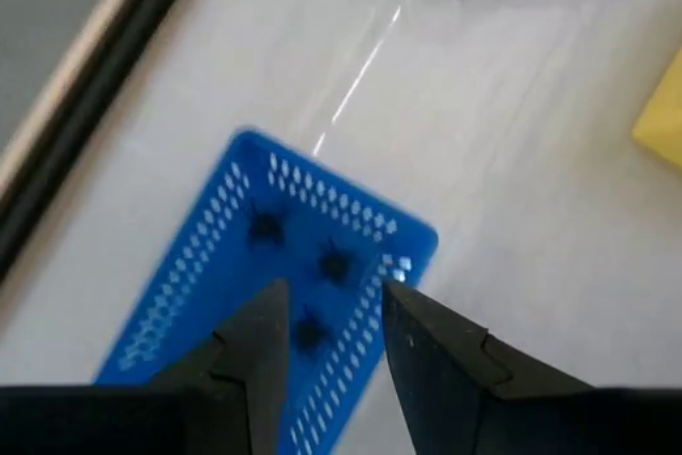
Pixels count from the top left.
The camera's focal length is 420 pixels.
Query: Estimate depth: the black spider seen at 311,332. I need it in millimetres. Number only.
Result: 251
Query: From this photo, how wide is the black spider seen at 311,332? I need it in millimetres. Number only.
Result: 19
